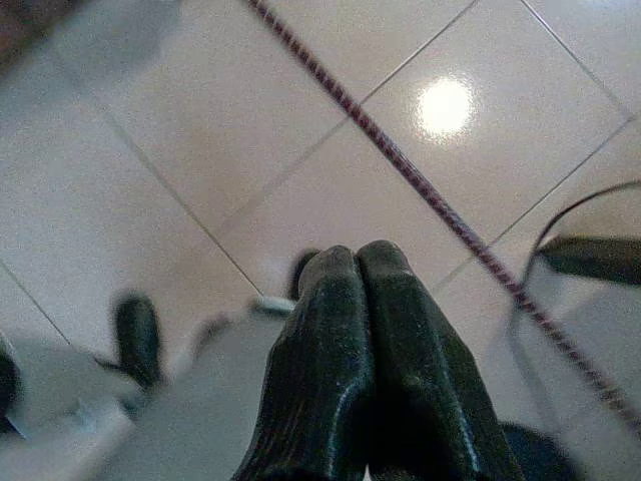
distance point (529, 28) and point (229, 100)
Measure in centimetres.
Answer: Looks like 49.4 centimetres.
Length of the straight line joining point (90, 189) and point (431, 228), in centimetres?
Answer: approx 56.6 centimetres
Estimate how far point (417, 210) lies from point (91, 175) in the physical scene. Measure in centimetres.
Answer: Just about 54.0 centimetres.
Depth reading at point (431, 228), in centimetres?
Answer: 65.5 centimetres from the camera.
